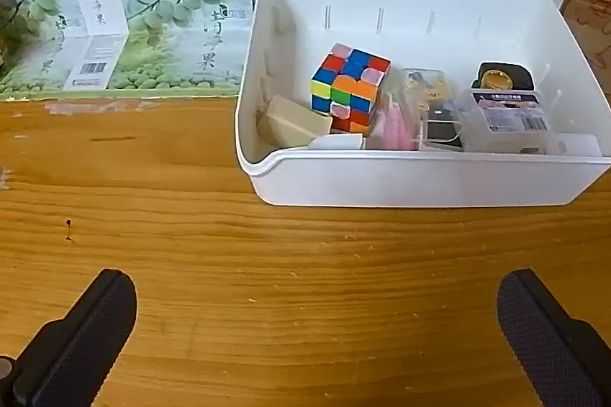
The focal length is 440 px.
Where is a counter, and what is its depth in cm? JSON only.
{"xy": [311, 300], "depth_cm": 31.4}
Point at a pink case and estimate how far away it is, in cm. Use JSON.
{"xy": [396, 128], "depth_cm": 38.1}
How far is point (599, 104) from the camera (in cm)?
32.9
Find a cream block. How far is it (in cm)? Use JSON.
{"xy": [293, 121], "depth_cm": 36.0}
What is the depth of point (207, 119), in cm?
41.5
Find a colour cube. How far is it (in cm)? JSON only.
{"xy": [349, 86], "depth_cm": 36.6}
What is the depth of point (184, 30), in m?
0.492
